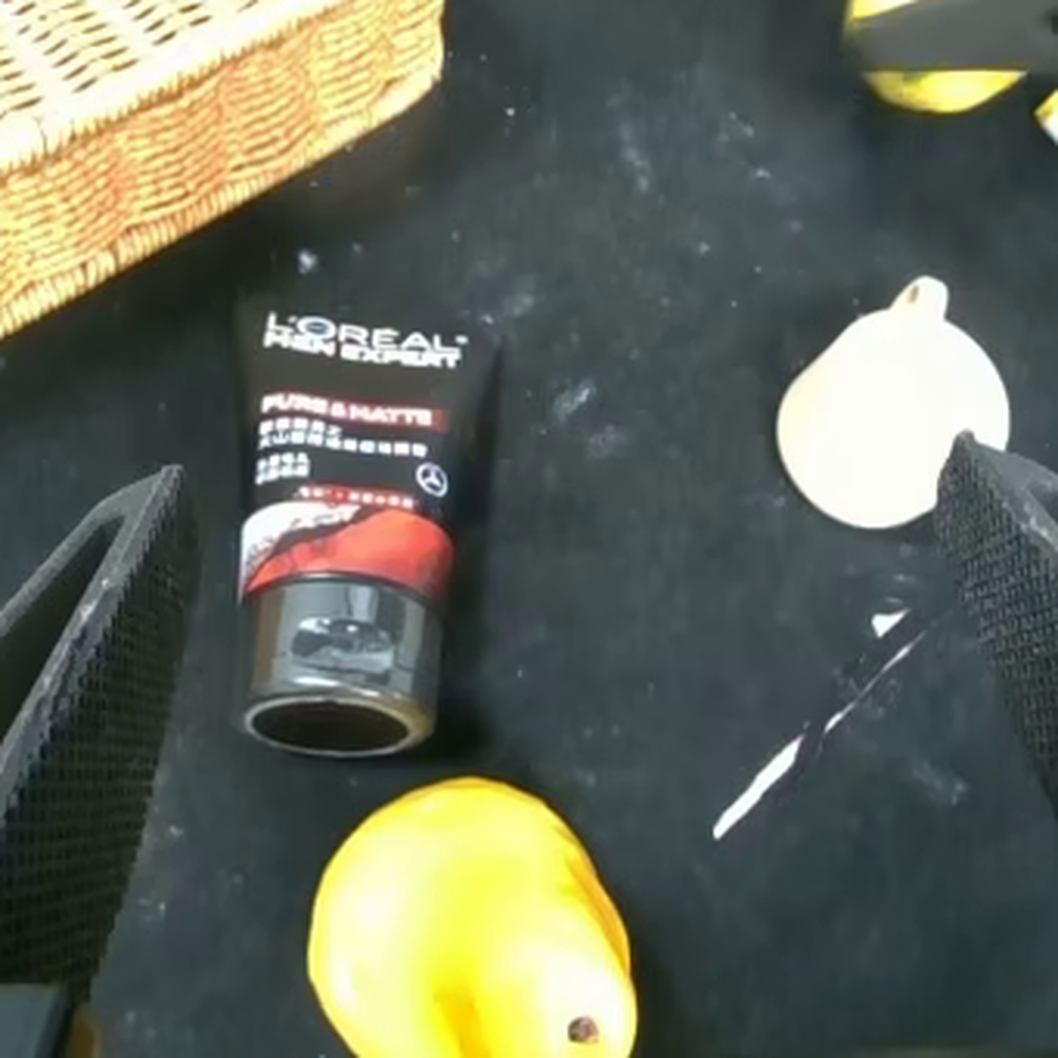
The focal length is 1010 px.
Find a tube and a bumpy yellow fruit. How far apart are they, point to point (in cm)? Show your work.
Tube: at (364, 389), depth ~ 27.1 cm
Bumpy yellow fruit: at (466, 957), depth ~ 18.8 cm
Gap in the image plane ~ 12.1 cm
Depth gap = 27.1 - 18.8 = 8.3 cm
Total distance = sqrt(gap in the image plane**2 + depth gap**2) = sqrt(12.1**2 + 8.3**2) = 14.7 cm
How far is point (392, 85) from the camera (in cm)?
31.0
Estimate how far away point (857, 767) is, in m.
0.282
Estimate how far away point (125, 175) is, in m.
0.257
